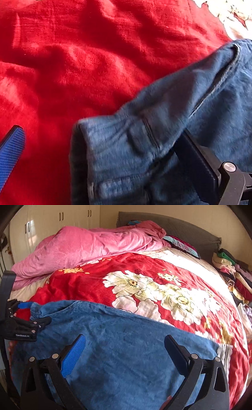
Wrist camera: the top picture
[INFO] point (170, 117) depth from viewpoint (centimetres): 9
[INFO] the denim pants seen at (229, 126) minus point (104, 148) depth (centimetres): 4
[INFO] farthest of the red floral blanket seen at (85, 44) and point (234, 3): point (234, 3)
[INFO] depth of point (15, 187) (centimetres): 10
[INFO] sensor-to-point (61, 67) distance (centimetres): 15
[INFO] depth of point (167, 167) (centimetres): 10
[INFO] distance from camera to point (207, 158) (centimetres): 8
